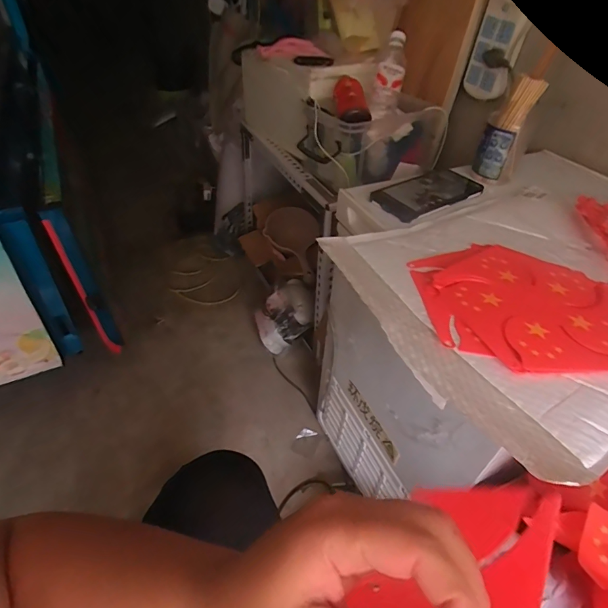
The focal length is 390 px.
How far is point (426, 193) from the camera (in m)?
0.57
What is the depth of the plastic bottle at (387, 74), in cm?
80.8
